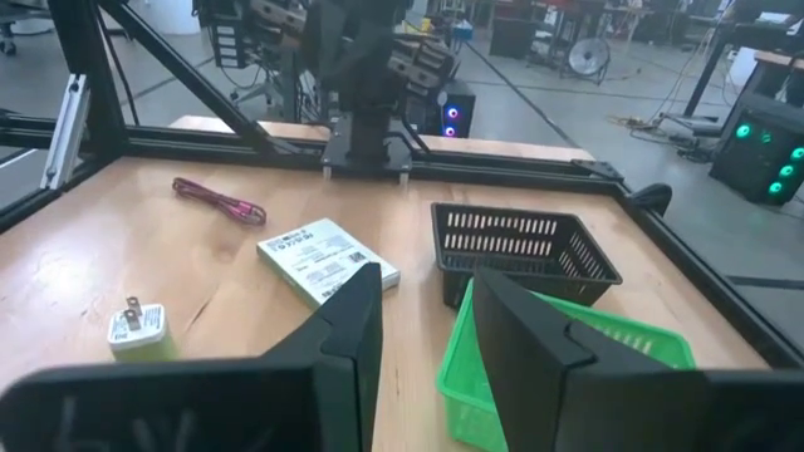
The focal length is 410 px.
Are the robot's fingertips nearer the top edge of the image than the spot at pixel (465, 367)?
Yes.
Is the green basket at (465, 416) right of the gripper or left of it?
Right, no doubt.
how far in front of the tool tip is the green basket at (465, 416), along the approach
That'd be 8.8 cm.
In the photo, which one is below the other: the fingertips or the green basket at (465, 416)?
The green basket at (465, 416) appears below the fingertips in the photo.
